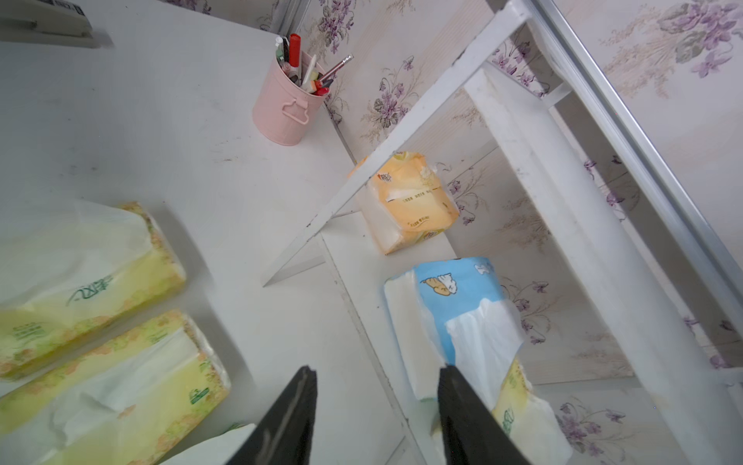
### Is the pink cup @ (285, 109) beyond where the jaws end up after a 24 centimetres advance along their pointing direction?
Yep

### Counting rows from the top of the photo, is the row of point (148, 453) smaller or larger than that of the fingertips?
Larger

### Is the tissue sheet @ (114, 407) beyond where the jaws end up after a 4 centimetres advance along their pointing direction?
Yep

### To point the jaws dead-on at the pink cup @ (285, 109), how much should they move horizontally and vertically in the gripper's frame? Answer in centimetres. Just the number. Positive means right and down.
(-14.9, -6.4)

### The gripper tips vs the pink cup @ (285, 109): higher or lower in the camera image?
Lower

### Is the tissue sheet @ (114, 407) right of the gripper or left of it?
left

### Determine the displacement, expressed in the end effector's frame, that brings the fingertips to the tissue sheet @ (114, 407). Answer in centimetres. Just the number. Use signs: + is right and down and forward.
(-19.8, 11.2, 5.7)

